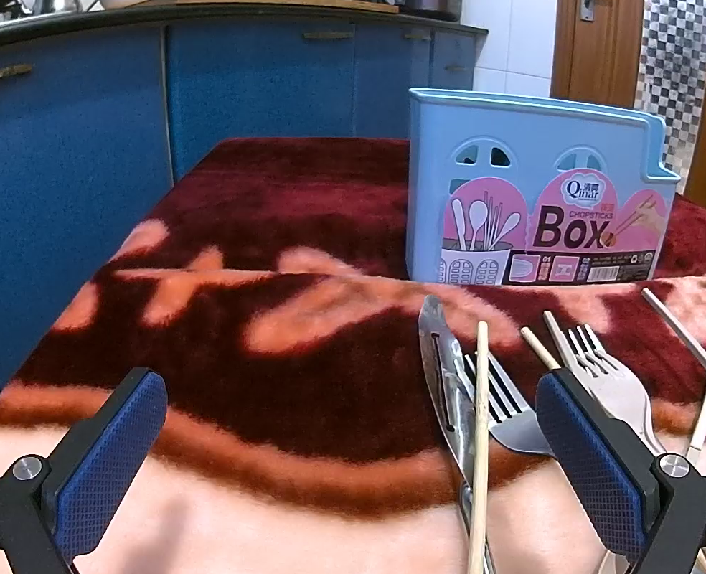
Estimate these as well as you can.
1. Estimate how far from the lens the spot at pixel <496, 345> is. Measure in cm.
approx. 20.7 cm
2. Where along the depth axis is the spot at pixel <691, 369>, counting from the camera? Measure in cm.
approx. 18.4 cm
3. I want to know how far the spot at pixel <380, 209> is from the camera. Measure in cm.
approx. 34.8 cm
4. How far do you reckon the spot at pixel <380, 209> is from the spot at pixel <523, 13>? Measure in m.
approx. 1.376 m
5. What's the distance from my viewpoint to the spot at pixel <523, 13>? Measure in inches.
approx. 48.9 in
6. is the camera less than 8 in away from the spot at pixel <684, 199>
no
